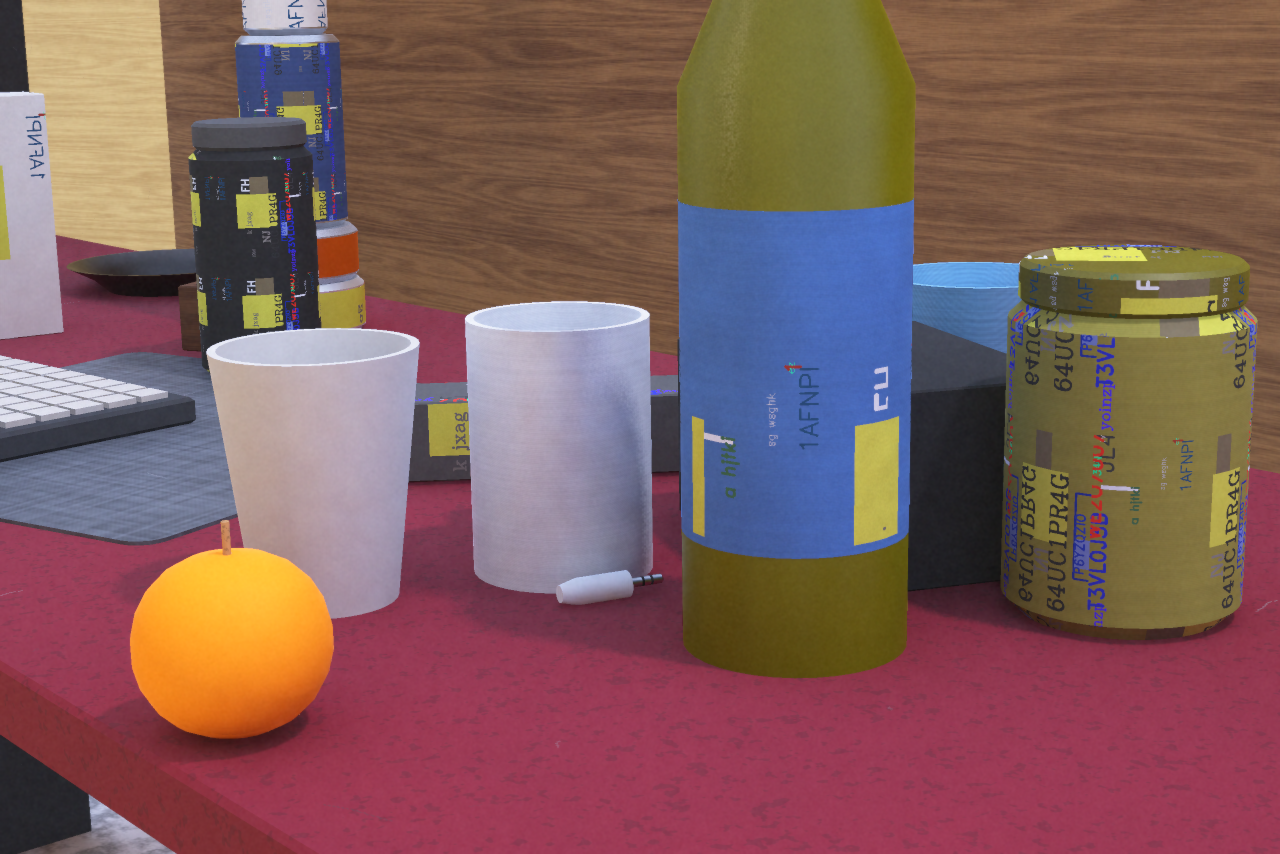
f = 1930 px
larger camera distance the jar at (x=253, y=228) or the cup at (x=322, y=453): jar
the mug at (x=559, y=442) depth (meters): 0.697
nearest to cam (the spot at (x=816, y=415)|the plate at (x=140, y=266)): spot at (x=816, y=415)
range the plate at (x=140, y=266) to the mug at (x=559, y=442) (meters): 0.905
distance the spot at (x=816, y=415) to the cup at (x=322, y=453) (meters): 0.177
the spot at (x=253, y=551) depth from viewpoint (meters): 0.577
